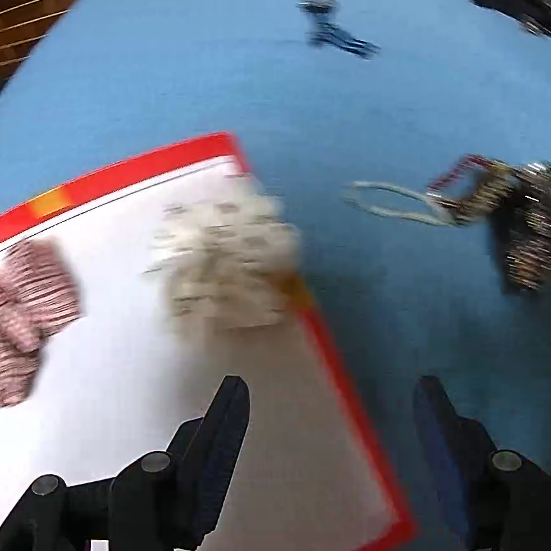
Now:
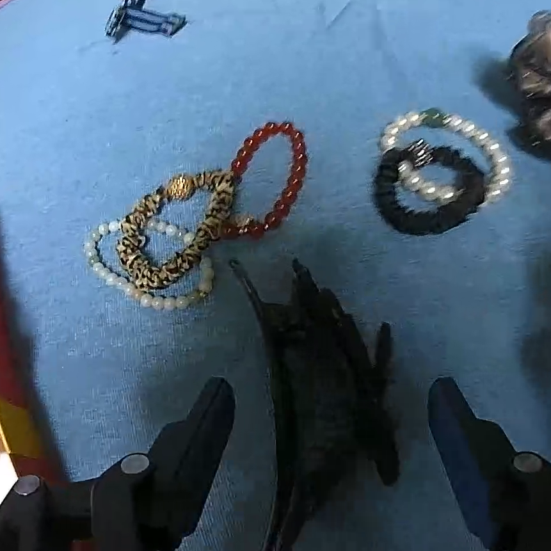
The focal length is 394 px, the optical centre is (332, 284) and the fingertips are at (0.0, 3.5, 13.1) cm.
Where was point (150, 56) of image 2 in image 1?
[352, 70]
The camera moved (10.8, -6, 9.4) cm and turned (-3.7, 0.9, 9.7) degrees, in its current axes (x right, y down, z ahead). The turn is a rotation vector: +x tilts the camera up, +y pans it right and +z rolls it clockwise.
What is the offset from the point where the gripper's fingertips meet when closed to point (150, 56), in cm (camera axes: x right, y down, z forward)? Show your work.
Same point in image 1: (352, 70)
Lens distortion: too large to triangulate
Depth ≈ 23.1 cm
Right of the camera ≈ -13.3 cm
Down from the camera ≈ -16.7 cm
Offset = (right, down, depth) - fingertips = (-13.3, -16.7, 23.1) - (0.0, 3.5, 13.1) = (-13.3, -20.2, 10.0) cm
If I closed now, would that point be between the fingertips? no
